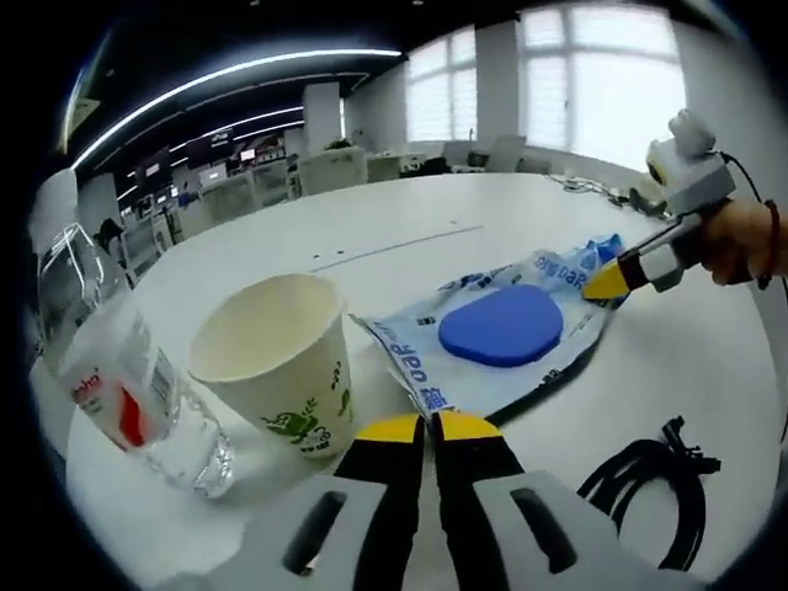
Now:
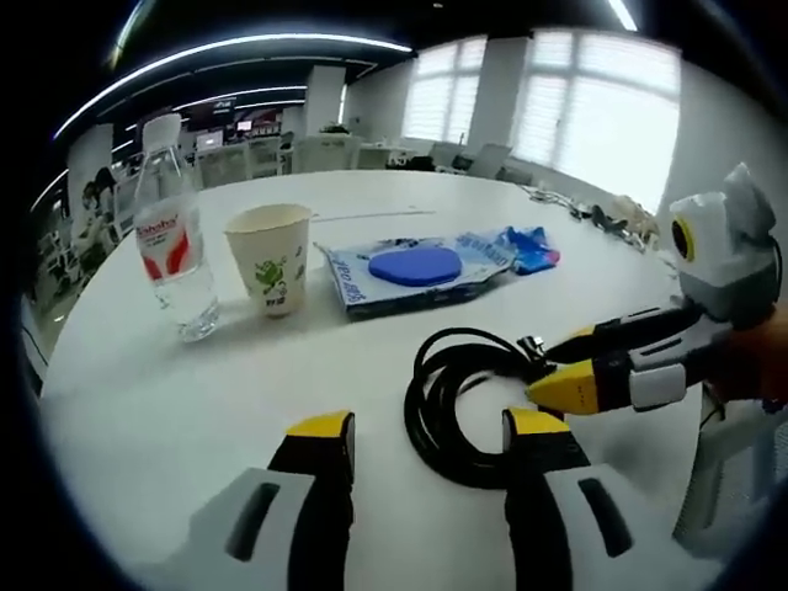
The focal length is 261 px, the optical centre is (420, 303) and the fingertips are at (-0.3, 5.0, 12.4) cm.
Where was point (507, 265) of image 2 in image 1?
[610, 303]
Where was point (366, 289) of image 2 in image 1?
[453, 393]
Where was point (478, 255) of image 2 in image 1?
[571, 290]
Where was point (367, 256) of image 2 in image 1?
[432, 318]
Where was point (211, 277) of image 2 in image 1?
[202, 412]
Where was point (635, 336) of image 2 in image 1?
out of view
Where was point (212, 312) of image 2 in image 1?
[224, 452]
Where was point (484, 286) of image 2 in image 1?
[597, 342]
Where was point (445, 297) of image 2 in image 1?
[561, 377]
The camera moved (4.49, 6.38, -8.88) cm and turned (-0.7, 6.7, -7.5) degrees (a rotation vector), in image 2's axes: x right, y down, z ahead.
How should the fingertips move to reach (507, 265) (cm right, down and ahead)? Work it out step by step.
In image 1: (610, 303)
Lens distortion: too large to triangulate
Estimated depth ≈ 29.7 cm
Right of the camera ≈ 10.4 cm
Down from the camera ≈ -4.5 cm
Offset = (right, down, depth) − fingertips = (10.4, -4.5, 29.7) − (-0.3, 5.0, 12.4) = (10.7, -9.5, 17.3) cm
If I closed now, would that point be between the fingertips? no
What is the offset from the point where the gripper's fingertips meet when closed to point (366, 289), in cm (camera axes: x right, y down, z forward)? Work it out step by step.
In image 1: (453, 393)
Lens distortion: small
Corrected for the turn = (453, 393) rotated by (0.7, -6.7, 7.5) degrees = (411, 391)
Parallax in y = 391 − 289 = 102 px
Pixels from centre = 391 − 303 = 88 px
Depth = (focal length × move down − pixels from centre × move ahead) / parallax = (261 × 6.38 − 88 × (-8.88)) / 102 = (1665.18 − (-781.44)) / 102 = 2446.62 / 102 = 24.0 cm
Right of the camera = (x − centre x) × depth / focal length = (366 − 420) × 24.0 / 261 = -5.0 cm
Down from the camera = (y − centre y) × depth / focal length = (289 − 303) × 24.0 / 261 = -1.3 cm
Offset = (right, down, depth) − fingertips = (-5.0, -1.3, 24.0) − (-0.3, 5.0, 12.4) = (-4.7, -6.3, 11.6) cm
If I closed now, would that point be between the fingertips? no
